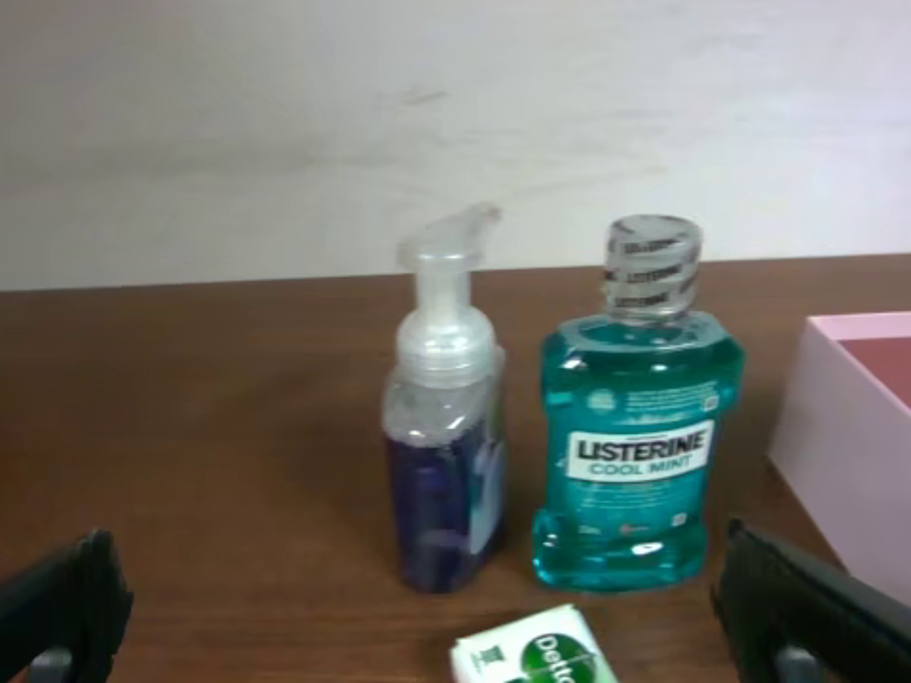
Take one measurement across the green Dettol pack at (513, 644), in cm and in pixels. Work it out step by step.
Actual size ≈ 5.4 cm
Endpoints: (456, 644), (594, 644)
Size in the image = 594 - 456 = 138 px
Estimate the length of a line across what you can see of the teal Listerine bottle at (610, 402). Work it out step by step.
Actual size ≈ 7.0 cm
Endpoints: (544, 399), (726, 408)
Size in the image = sqrt((726 - 544)^2 + (408 - 399)^2) = 182 px
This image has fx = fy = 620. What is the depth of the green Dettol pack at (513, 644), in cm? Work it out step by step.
Depth = focal length * actual size / size in the image = 620 * 5.4 / 138 = 24.3 cm
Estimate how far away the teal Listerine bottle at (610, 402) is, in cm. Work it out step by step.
Depth = focal length * actual size / size in the image = 620 * 7.0 / 182 = 23.8 cm
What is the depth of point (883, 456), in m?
0.263
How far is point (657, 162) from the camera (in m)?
0.573
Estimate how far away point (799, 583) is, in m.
0.075
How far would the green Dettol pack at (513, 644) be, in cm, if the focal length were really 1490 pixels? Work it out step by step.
Depth = focal length * actual size / size in the image = 1490 * 5.4 / 138 = 58.3 cm
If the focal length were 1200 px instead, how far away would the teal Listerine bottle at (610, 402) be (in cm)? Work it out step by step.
Depth = focal length * actual size / size in the image = 1200 * 7.0 / 182 = 46.2 cm
